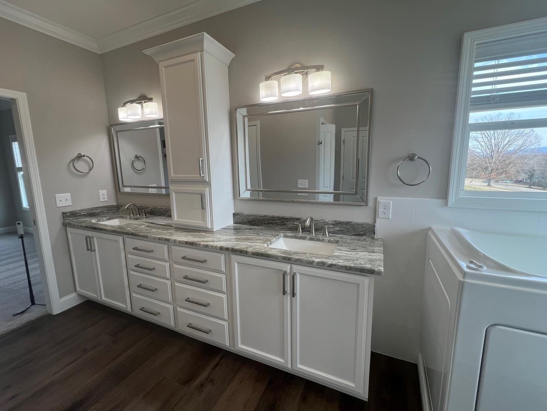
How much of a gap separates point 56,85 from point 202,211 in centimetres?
201

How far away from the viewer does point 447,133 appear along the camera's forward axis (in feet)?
4.70

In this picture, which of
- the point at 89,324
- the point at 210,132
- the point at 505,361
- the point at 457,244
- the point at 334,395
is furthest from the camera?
the point at 89,324

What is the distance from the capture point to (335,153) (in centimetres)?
172

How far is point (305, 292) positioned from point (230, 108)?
1.61 m

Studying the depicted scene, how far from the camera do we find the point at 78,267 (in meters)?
2.41

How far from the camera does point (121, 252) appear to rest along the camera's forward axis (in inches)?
81.0

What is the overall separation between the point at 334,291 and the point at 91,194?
2.79 meters

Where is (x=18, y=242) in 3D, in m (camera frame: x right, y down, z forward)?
(-4.91, 0.71, 4.54)

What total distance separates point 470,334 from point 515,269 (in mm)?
300

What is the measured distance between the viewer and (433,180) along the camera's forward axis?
1500mm

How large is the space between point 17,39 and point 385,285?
3.66 m

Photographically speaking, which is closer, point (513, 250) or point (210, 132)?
point (513, 250)

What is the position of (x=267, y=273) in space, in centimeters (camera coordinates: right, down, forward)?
(-3, 43, 148)

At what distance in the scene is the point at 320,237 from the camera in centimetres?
172

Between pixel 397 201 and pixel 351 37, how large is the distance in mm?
1164

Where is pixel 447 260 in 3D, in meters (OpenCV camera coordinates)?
(0.82, 0.26, 1.09)

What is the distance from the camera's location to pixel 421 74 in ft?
4.71

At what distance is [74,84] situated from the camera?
243 centimetres

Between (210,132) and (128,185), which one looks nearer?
(210,132)

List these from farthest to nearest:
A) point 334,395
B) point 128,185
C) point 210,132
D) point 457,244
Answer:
point 128,185, point 210,132, point 334,395, point 457,244

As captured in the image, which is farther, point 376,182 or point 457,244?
point 376,182

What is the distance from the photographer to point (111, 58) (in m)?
2.56
